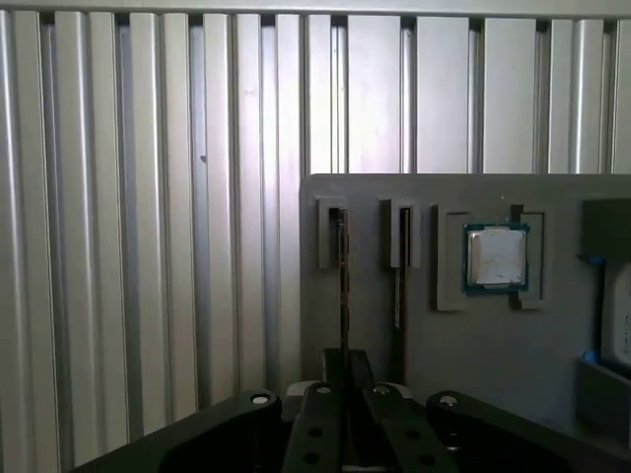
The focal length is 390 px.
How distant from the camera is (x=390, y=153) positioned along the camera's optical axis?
221 millimetres

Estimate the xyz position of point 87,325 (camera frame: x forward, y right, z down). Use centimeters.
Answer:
(21.8, -12.9, 4.8)

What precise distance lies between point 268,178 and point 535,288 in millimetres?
159

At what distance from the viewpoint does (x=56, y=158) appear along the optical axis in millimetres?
214

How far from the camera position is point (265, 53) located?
21.6 centimetres

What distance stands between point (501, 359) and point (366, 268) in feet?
0.311

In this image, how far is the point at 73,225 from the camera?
21.5cm

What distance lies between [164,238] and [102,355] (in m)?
0.075

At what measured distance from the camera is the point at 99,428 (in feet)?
0.728

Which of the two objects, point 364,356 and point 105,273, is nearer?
point 364,356

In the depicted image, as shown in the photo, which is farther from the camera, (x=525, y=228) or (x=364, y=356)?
(x=525, y=228)

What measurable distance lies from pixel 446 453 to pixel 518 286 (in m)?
0.158

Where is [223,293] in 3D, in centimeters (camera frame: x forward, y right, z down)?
(22.1, -5.3, 2.9)

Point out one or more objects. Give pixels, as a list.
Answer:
- ram (342, 287)

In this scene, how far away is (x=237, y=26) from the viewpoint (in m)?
0.214

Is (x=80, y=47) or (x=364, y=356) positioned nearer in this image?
(x=364, y=356)

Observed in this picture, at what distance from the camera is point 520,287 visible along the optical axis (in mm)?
211

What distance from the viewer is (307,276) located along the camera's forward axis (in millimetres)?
217
